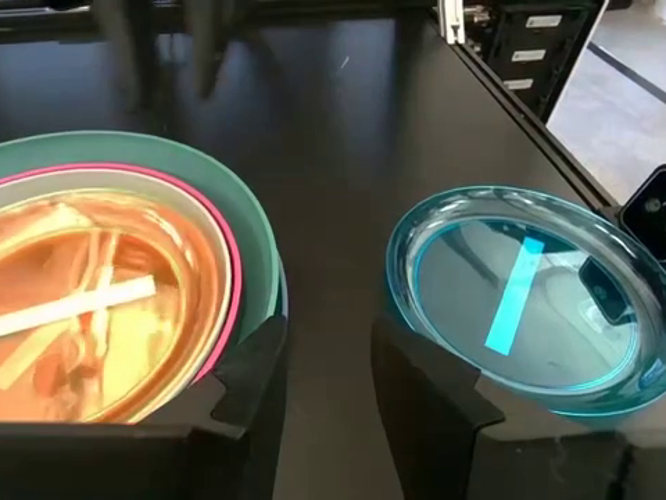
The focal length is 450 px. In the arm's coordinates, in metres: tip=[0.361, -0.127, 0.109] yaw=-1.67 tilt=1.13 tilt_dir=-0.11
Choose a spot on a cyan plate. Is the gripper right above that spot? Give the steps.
Cyan plate: pixel (532, 297)
Going straight down, the gripper lands at: (306, 491)
Gap right in the image ≈ 0.135 m
Gap up in the image ≈ 0.103 m
Image right, in the arm's axes = (cos(yaw), sin(yaw)) = (cos(-1.67), sin(-1.67)) = (-0.099, -0.995)
Image up, in the arm's axes = (-sin(yaw), cos(yaw)) = (0.995, -0.099)
Move = gap right × image right + gap up × image up = 0.135 × (-0.099, -0.995) + 0.103 × (0.995, -0.099) = (0.089, -0.145) m
Goal = tip + move = (0.361, -0.127) + (0.089, -0.145) = (0.450, -0.272) m
Distance to move = √(0.089² + (-0.145)²) = 0.170 m
Lined up (within 0.02 m)? 0.170 ≥ 0.02, so no
